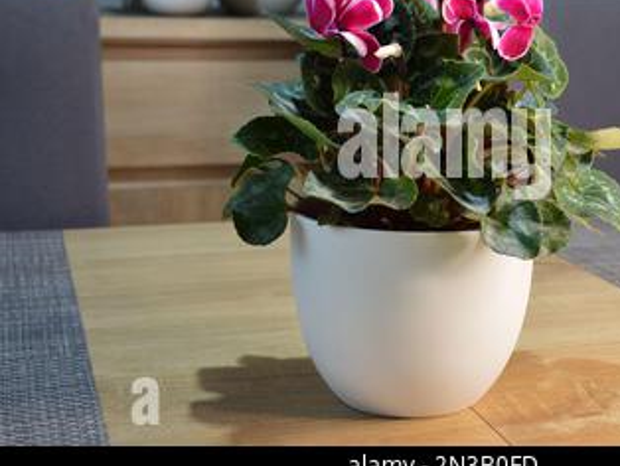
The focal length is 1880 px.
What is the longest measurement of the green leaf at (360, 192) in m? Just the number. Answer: 0.064
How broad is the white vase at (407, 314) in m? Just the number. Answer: 0.132
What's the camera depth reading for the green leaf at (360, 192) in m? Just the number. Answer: 1.067
